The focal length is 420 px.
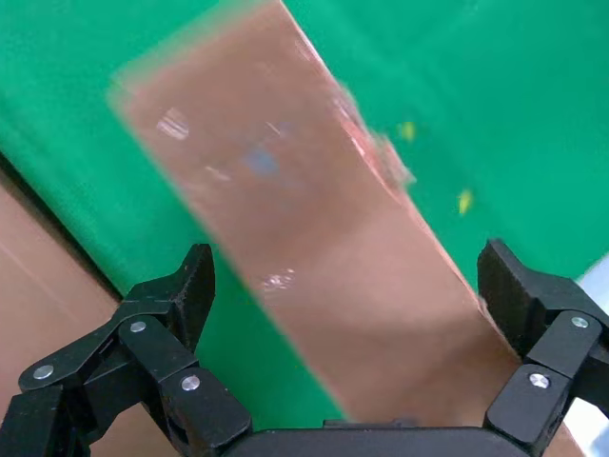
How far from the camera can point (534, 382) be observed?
8.1 centimetres

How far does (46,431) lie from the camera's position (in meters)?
0.08

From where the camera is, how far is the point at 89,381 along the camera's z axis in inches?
3.78

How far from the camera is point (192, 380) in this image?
88 mm

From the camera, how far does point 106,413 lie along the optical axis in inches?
4.06

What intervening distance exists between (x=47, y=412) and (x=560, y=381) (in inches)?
4.03

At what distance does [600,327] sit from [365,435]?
7.1cm

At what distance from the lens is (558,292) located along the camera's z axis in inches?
4.60

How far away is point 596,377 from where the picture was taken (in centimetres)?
9.7

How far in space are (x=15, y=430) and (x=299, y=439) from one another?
0.176 ft

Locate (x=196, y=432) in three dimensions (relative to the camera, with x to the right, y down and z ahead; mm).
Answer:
(-20, 38, 76)

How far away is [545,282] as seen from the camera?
12.2 centimetres

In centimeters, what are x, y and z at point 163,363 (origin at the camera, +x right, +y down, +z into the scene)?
(-3.2, 3.0, 9.3)

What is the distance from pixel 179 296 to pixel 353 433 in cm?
7.1
